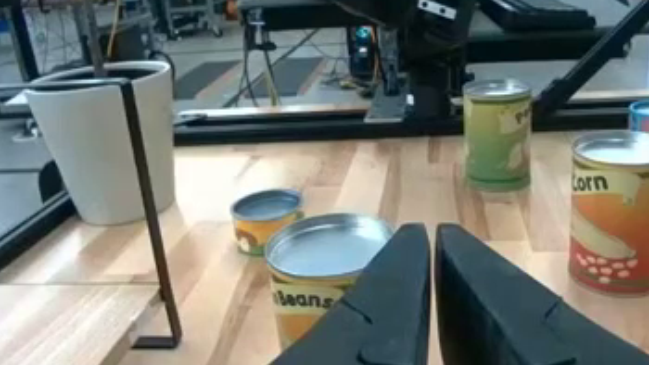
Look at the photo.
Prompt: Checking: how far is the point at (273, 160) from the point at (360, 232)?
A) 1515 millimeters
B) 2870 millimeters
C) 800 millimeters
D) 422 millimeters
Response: D

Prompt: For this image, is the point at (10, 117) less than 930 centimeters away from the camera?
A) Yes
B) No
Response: A

